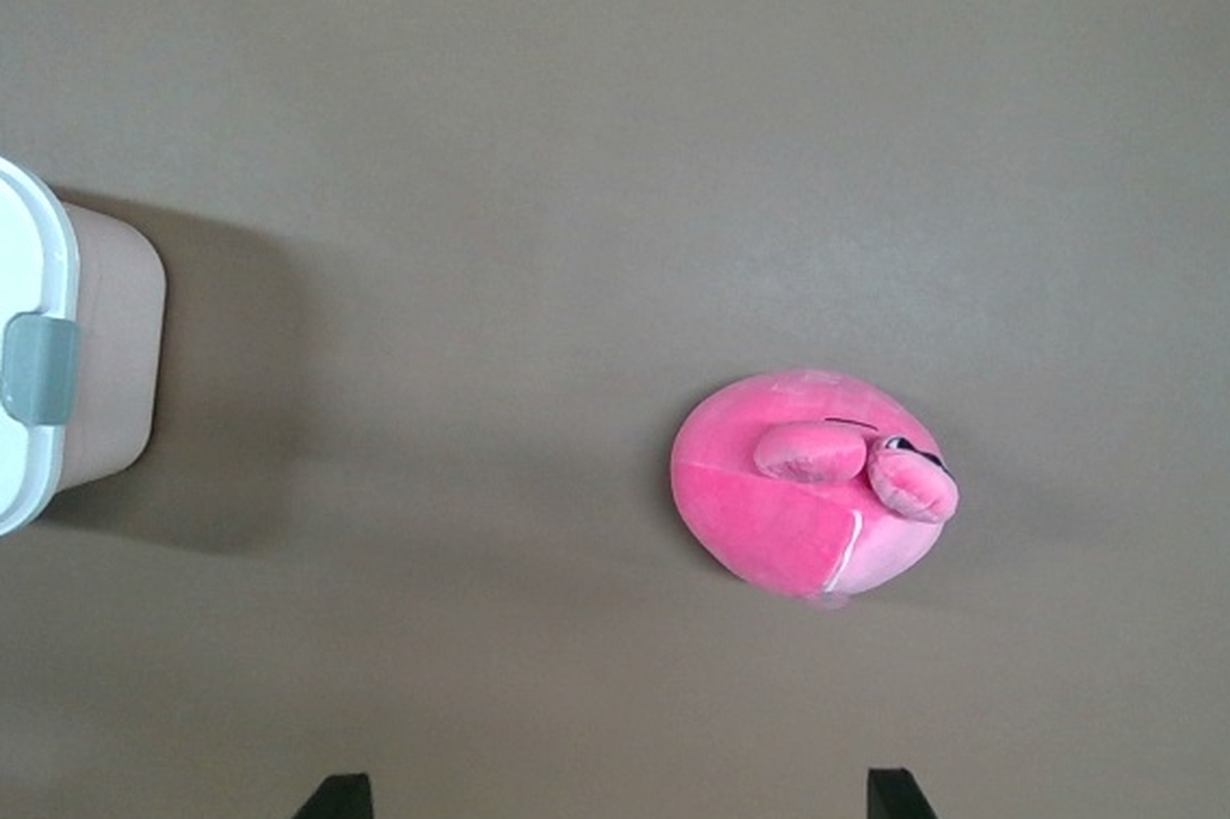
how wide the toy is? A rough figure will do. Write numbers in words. one hundred seventy-three millimetres
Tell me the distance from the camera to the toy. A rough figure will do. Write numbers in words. five hundred millimetres
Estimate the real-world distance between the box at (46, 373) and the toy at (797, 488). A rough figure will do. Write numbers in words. four hundred forty-four millimetres
